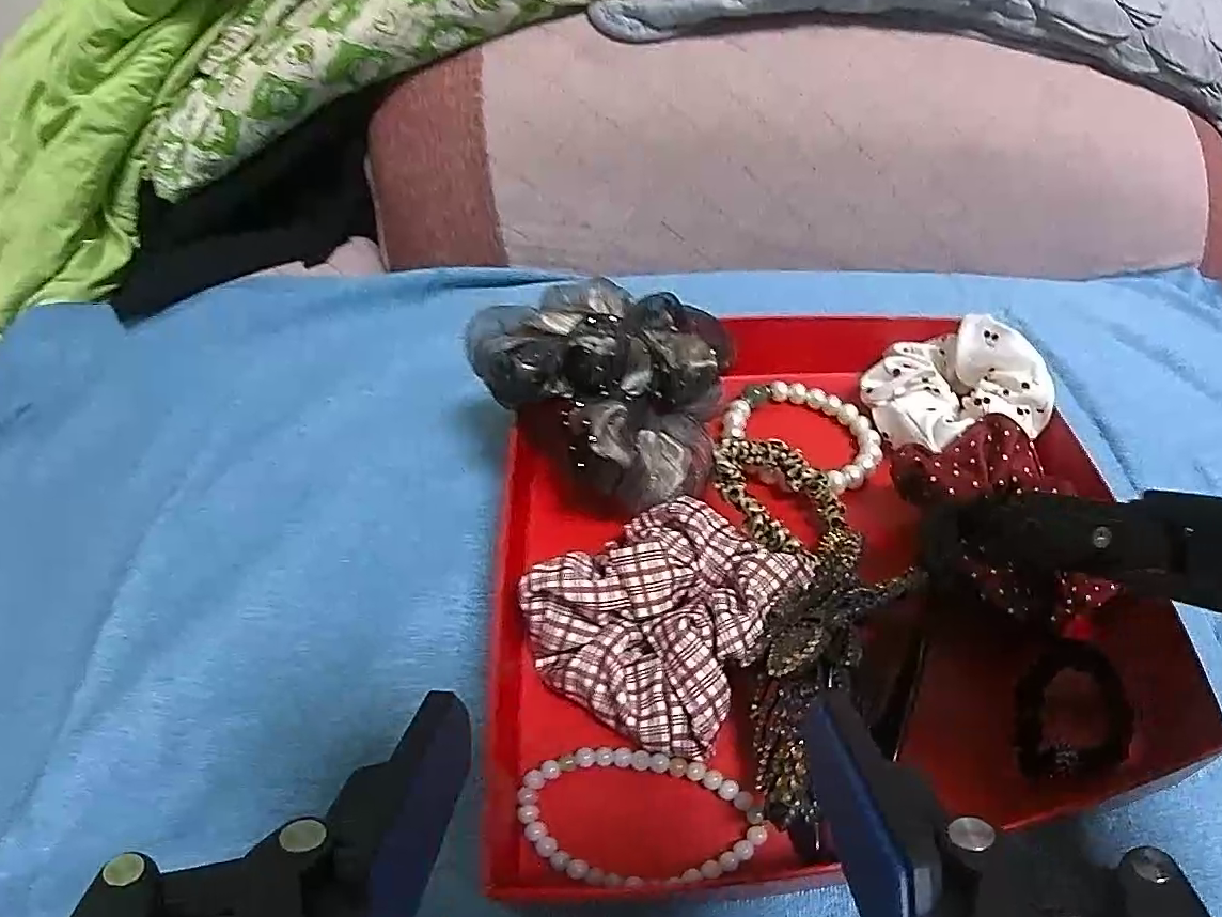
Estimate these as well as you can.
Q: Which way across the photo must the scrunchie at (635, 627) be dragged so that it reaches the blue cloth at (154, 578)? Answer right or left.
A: left
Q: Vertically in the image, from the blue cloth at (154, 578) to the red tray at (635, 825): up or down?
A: down
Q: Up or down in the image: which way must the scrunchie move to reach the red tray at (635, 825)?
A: down
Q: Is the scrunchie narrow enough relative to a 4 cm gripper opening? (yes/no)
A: no
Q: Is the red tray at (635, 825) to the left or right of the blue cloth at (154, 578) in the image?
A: right
